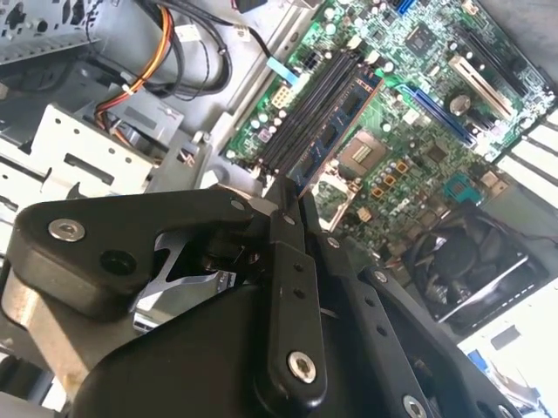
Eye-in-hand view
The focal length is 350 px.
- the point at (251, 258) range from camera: 0.108m
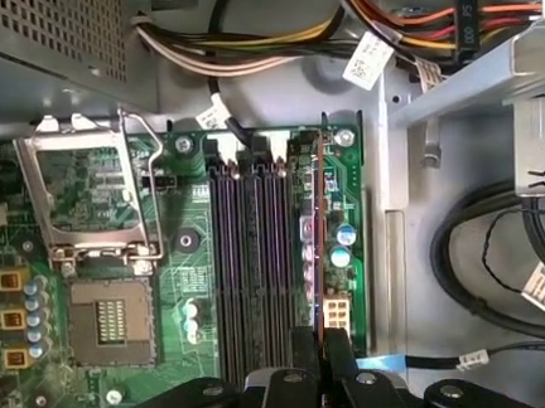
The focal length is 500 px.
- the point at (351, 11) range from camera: 0.174m
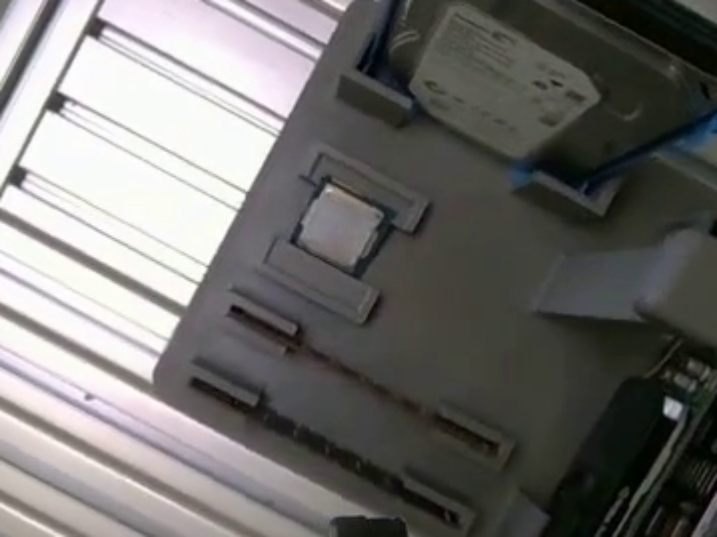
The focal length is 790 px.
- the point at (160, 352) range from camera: 0.359m
